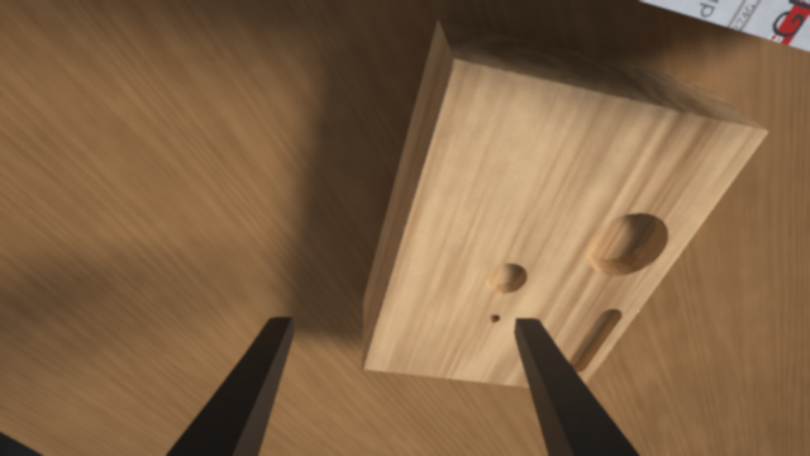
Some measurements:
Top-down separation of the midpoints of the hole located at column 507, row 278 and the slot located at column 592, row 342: 5 centimeters
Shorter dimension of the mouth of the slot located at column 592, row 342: 1 centimeter
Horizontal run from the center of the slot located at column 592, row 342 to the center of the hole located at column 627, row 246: 5 centimeters
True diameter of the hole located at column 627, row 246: 3 centimeters
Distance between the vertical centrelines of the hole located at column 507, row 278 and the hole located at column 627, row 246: 4 centimeters
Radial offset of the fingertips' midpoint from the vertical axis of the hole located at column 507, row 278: 4 centimeters
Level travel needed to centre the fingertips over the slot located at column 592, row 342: 10 centimeters
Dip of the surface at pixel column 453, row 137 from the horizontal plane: 0 degrees
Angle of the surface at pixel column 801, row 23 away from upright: 90 degrees
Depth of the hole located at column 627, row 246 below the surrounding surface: 1 centimeter
